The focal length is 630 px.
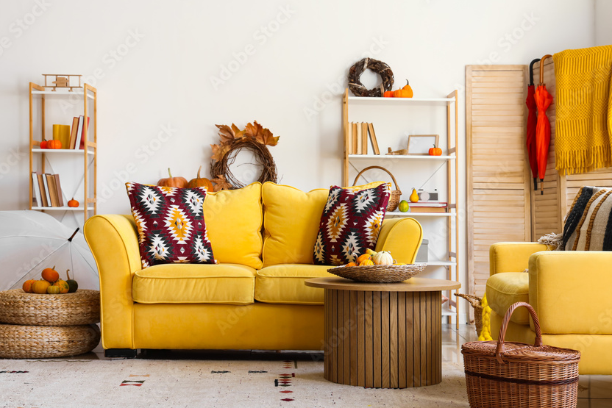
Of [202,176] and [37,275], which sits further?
[202,176]

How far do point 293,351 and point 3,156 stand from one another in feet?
8.79

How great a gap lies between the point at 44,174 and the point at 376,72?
2544mm

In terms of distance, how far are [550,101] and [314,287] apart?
101 inches

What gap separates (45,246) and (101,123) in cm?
146

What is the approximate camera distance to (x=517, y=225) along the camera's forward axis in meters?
4.84

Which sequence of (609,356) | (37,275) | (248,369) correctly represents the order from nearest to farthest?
1. (609,356)
2. (248,369)
3. (37,275)

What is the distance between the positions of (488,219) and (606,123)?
1.06 meters

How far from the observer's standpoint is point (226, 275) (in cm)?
333

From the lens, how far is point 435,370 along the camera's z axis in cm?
279

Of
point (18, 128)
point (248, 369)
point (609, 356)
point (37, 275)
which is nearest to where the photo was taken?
point (609, 356)

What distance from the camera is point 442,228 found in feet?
16.0

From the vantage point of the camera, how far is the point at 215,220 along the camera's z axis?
392cm

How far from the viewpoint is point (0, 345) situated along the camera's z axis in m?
3.28

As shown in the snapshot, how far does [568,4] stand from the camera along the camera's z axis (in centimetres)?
487

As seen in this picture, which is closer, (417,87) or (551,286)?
(551,286)

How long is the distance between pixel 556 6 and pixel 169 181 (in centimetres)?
322

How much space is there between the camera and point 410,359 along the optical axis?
8.98 feet

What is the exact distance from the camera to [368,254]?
118 inches

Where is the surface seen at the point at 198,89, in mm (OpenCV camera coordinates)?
(-811, -864, 4752)

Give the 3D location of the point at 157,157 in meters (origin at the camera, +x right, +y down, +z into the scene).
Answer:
(-1.11, -0.35, 4.72)

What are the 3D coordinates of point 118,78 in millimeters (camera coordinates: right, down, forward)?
(-1405, -944, 4729)

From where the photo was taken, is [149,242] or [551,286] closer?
[551,286]
